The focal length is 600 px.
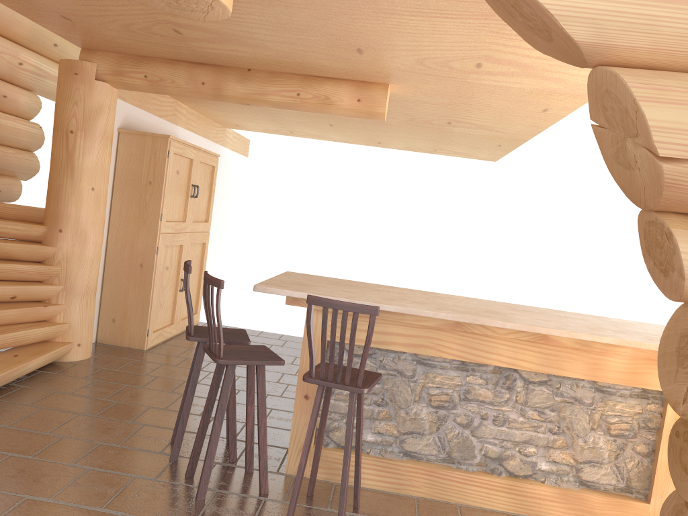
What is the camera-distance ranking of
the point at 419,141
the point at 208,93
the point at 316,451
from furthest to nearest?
the point at 419,141
the point at 208,93
the point at 316,451

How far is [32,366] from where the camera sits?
16.8 feet

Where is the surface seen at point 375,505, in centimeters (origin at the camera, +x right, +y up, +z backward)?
(20, -156, -375)

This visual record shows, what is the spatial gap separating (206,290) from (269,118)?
5490 mm

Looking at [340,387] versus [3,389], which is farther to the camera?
[3,389]

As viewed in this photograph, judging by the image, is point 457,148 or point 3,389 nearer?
point 3,389

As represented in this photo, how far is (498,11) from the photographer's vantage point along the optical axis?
2.46 m

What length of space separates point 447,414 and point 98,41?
14.4 feet

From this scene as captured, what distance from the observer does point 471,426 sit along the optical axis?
3954 mm

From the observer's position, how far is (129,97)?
6.71 m

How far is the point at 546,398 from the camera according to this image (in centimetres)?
388

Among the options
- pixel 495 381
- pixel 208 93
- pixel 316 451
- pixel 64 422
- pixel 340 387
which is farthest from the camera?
pixel 208 93

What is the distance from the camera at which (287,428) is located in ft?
16.0

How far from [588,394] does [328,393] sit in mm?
1700

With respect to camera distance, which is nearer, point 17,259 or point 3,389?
point 3,389

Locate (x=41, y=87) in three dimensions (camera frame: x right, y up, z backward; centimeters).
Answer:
(-357, 202, -705)

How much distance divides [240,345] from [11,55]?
4.65m

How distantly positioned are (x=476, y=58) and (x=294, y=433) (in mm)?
2952

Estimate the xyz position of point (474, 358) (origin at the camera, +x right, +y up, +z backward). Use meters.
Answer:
(0.84, -0.65, -3.87)

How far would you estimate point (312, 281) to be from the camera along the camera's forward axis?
14.7 feet

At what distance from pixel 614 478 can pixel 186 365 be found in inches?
166

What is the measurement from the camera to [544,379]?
12.7 feet

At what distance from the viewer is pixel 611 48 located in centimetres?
219
